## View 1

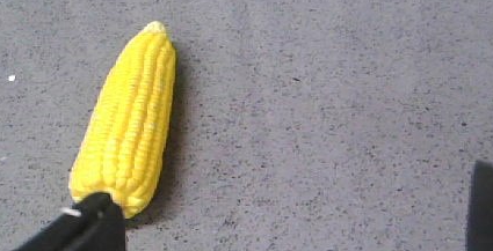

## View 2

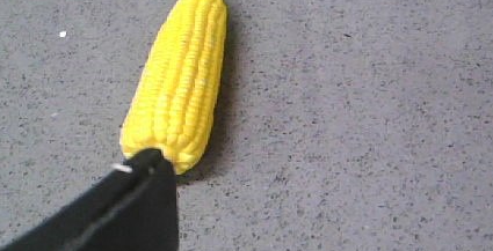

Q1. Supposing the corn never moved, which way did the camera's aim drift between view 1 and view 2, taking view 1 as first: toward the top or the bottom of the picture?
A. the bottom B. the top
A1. A.

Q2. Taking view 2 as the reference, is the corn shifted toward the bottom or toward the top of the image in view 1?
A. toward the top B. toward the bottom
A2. B.

